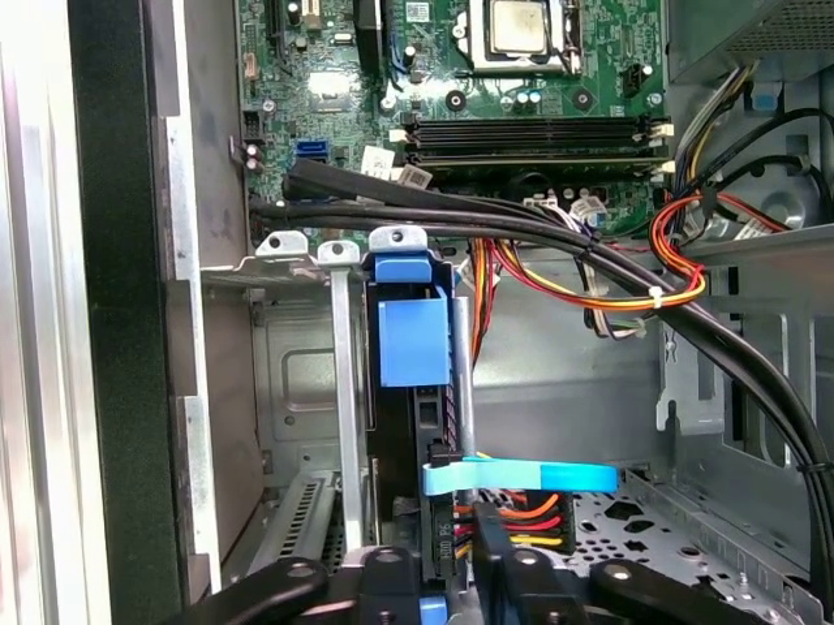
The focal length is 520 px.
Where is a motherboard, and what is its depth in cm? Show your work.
Pixel: (519, 100)
Opposite edges: (244, 117), (663, 117)
Span in pixels = 663 - 244 = 419 px
Physical span ≈ 24.1 cm
Distance = focal length * physical span / span in pixels = 520 * 24.1 / 419 = 29.9 cm
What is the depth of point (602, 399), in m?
0.322
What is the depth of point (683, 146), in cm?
29.8
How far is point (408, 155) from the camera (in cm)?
28.2
